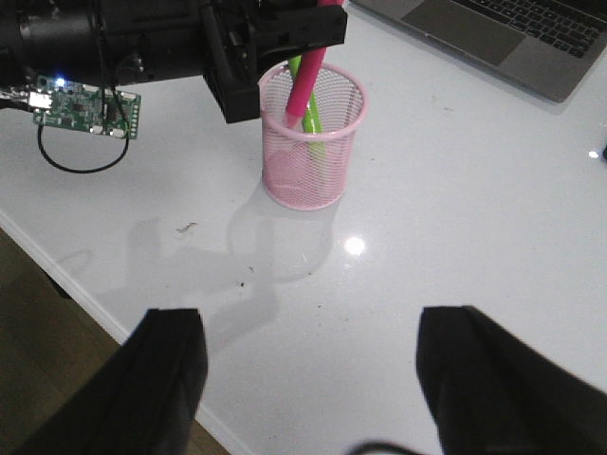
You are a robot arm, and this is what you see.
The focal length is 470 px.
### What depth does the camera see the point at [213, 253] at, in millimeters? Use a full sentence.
The point at [213, 253] sits 396 mm from the camera.

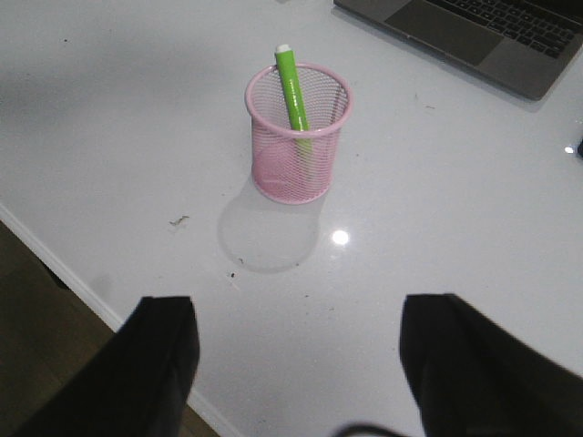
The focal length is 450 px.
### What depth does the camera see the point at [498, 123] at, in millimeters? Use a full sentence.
The point at [498, 123] sits 507 mm from the camera.

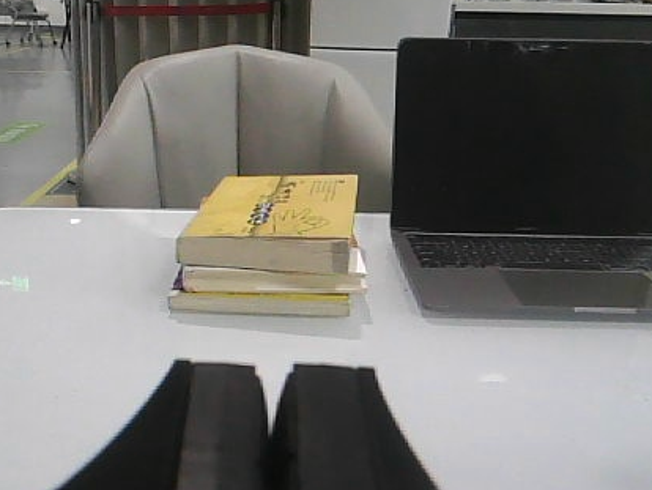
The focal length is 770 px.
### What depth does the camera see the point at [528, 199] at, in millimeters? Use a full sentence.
The point at [528, 199] sits 848 mm from the camera.

